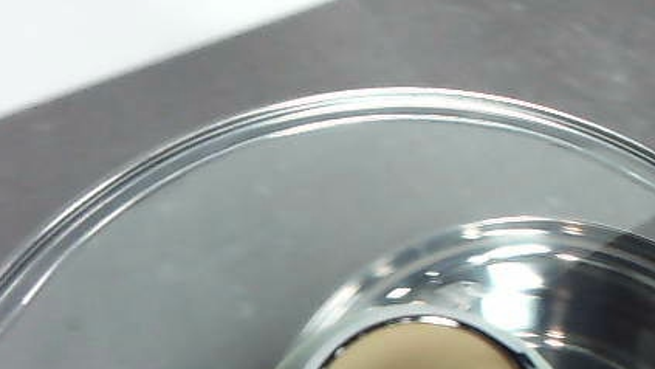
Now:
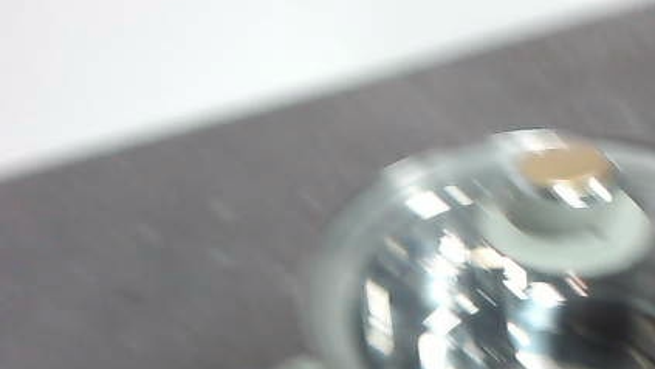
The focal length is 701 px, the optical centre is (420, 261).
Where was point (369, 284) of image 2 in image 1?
out of view
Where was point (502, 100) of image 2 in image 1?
[473, 34]
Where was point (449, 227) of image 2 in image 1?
hidden
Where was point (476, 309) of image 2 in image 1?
out of view
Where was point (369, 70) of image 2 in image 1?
out of view
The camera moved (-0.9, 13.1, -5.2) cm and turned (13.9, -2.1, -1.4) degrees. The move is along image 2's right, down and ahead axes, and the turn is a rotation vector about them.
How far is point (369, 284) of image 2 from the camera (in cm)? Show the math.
In image 1: out of view, so can't triangulate
Depth by eye ~ 36.3 cm
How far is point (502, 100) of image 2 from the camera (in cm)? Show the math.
In image 1: (473, 34)
Lens distortion: small
Without the rotation = (473, 34) rotated by (-13.9, 2.1, 1.4) degrees = (499, 213)
Parallax in y = 213 - 100 = 113 px
Pixels from centre = 213 - 261 = -48 px
Depth = (focal length * move down - pixels from centre * move ahead) / parallax = (701 * 13.1 - (-48) * (-5.2)) / 113 = (9183.1 - 249.6) / 113 = 8933.5 / 113 = 79.1 cm
